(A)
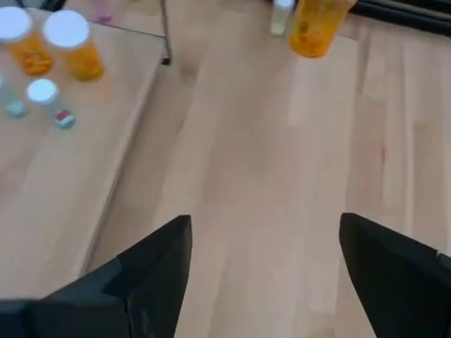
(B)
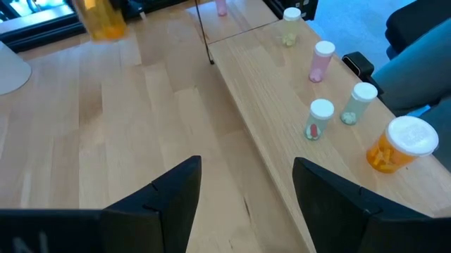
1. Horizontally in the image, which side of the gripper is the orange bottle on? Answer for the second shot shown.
right
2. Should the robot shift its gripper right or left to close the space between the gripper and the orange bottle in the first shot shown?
left
